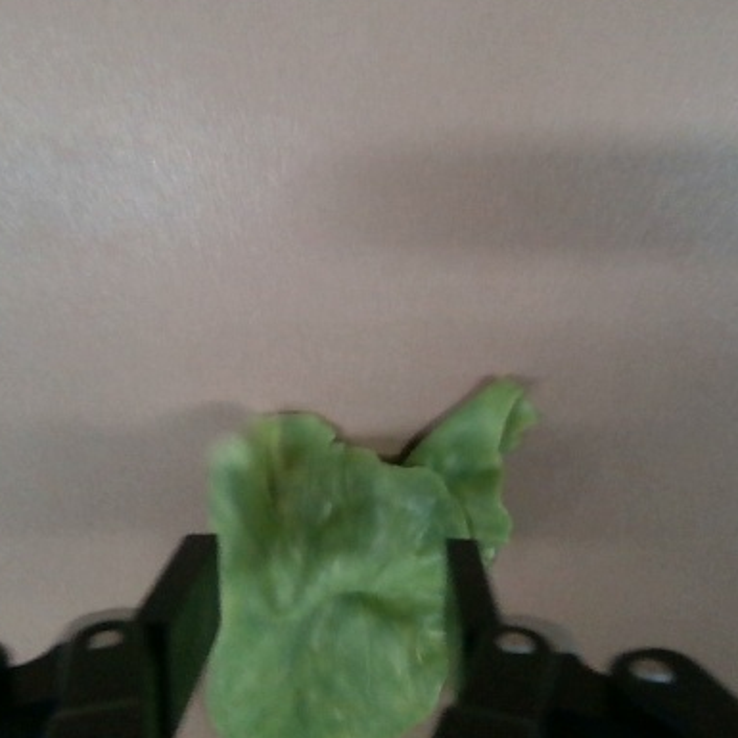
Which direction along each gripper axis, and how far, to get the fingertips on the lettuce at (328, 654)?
0.003 meters left; 0.039 meters down; 0.046 meters forward
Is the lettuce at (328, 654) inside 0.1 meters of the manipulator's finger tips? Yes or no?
Yes
